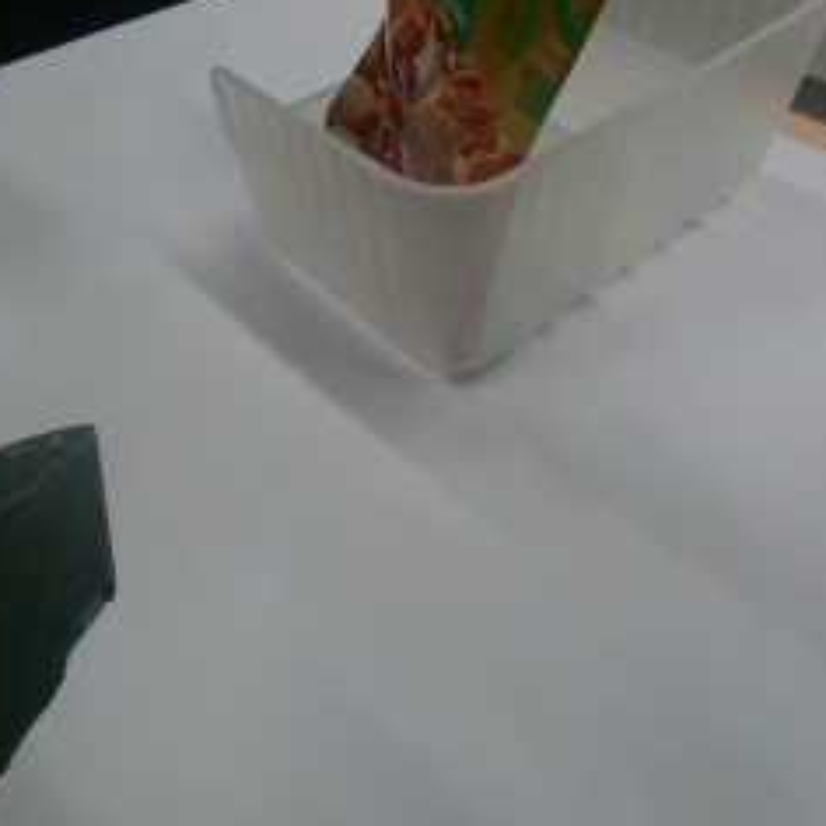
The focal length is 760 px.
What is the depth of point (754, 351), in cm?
29.2
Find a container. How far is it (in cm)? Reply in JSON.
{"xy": [456, 264], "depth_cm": 23.3}
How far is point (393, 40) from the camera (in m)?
0.301
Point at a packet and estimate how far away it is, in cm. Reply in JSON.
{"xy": [439, 106], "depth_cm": 26.1}
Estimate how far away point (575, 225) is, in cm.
26.1
